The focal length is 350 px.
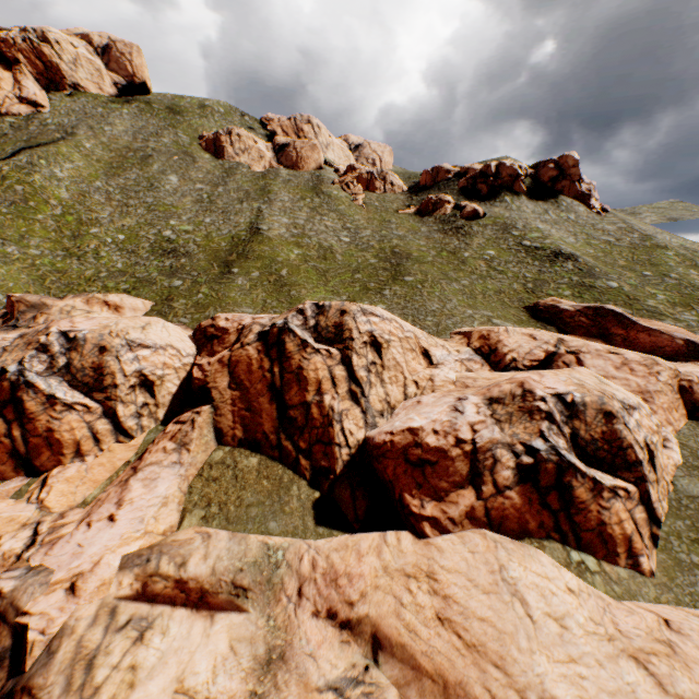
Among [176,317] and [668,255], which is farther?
[668,255]

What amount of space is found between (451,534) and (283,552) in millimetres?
8088

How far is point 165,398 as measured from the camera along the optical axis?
24734 mm

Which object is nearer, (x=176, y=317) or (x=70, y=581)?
(x=70, y=581)

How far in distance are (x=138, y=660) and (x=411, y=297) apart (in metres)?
34.0

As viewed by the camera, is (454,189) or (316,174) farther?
(316,174)

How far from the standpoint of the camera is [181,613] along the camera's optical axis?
14352 millimetres

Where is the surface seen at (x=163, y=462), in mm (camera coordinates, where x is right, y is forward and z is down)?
(-10948, 20547, 6646)

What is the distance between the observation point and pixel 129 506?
17984mm

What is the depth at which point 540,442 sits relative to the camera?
17.8m

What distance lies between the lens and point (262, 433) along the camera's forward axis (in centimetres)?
2244

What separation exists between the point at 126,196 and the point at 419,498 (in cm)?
6059

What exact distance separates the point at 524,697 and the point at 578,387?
14.7 metres

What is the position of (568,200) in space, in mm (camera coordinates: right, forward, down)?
(37261, 59469, -25367)

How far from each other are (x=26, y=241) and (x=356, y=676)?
5327 cm

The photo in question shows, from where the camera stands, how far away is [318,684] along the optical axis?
40.2 feet

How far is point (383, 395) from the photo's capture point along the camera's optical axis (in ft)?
77.3

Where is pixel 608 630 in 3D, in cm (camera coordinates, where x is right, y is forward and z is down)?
(989, 1332, 1072)

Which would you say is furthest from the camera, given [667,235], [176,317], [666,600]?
[667,235]

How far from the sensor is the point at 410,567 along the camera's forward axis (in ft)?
50.3

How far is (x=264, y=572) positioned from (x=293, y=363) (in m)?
11.8

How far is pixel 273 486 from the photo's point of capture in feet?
66.6

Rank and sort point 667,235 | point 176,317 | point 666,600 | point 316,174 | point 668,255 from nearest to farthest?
point 666,600 → point 176,317 → point 668,255 → point 667,235 → point 316,174
